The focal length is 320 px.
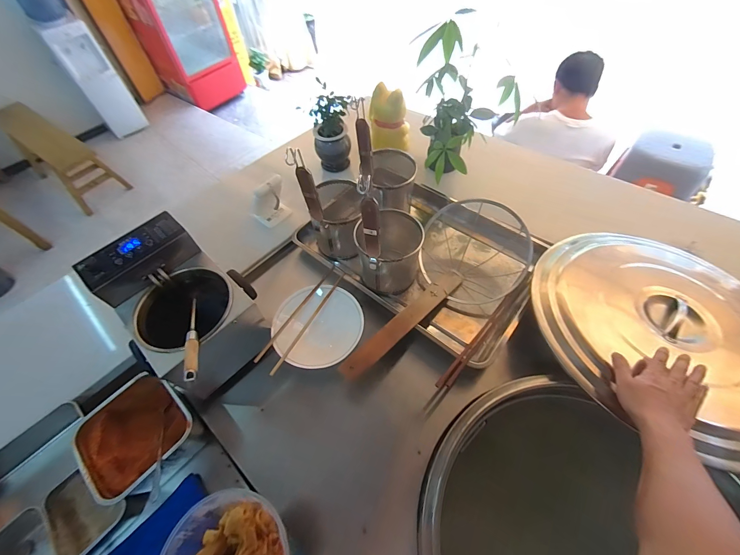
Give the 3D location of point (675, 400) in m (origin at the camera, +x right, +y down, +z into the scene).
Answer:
(0.447, 0.180, 0.470)

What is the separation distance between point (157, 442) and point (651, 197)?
185.9cm

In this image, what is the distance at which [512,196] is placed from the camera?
4.802 feet

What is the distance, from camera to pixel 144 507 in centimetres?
54.6

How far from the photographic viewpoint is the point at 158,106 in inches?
84.10

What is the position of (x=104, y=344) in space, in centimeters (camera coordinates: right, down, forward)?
(-92.9, 23.6, 112.3)

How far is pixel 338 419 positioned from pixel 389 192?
55.7 cm

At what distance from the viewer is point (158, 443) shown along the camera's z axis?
54.2cm

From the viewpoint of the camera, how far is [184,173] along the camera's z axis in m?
1.961

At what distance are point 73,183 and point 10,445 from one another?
4.731ft

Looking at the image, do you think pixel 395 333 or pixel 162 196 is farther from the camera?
pixel 162 196

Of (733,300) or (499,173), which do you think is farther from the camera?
(499,173)

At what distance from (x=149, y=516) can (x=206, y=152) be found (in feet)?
6.638

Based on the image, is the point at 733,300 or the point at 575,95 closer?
the point at 733,300

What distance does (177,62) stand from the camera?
1.956m

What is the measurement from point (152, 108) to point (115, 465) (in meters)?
2.370

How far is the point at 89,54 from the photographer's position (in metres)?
1.592

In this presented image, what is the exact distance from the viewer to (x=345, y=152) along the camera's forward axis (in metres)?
0.958

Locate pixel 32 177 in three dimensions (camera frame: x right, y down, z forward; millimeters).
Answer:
(-1654, -491, 1570)

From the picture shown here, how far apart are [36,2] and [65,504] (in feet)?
6.371

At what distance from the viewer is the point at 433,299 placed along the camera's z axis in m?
0.722

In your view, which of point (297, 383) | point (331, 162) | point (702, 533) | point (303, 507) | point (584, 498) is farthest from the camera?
point (331, 162)

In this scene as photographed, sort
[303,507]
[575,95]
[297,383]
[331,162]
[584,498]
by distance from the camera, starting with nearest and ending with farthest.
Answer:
1. [584,498]
2. [303,507]
3. [297,383]
4. [331,162]
5. [575,95]
